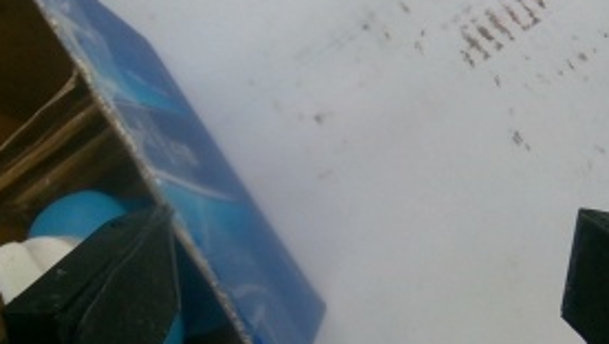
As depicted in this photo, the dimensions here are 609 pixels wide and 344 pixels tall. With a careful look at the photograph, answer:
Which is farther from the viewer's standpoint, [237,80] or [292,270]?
[237,80]

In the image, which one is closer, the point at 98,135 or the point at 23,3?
the point at 98,135

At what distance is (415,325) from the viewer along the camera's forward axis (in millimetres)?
340

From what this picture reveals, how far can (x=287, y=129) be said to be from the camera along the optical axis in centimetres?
35.8

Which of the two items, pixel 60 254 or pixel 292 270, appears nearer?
pixel 60 254

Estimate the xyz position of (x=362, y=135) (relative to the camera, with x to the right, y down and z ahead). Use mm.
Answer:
(43, -26, 353)

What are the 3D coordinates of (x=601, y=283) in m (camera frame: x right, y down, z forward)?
(0.052, 0.020, 0.081)

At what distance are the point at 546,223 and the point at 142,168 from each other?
28.2 cm

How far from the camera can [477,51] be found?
1.146ft

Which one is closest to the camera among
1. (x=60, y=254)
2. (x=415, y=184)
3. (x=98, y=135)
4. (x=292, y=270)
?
(x=60, y=254)

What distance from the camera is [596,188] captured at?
335 millimetres

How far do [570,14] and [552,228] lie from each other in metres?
0.156

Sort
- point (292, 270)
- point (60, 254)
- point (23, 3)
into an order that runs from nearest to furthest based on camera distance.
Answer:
point (60, 254) < point (23, 3) < point (292, 270)

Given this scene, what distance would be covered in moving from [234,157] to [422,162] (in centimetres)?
13.8

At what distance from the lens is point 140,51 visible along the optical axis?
1.030 feet

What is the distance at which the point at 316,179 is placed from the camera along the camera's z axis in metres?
0.354

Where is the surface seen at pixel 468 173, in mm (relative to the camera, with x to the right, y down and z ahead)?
(120, 1, 345)

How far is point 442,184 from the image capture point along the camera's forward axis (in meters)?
0.346

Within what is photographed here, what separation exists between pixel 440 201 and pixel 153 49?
241 millimetres

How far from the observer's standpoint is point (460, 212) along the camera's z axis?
1.126ft

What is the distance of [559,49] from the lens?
1.128 ft

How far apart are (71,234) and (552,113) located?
1.044ft

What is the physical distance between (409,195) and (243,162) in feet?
0.408
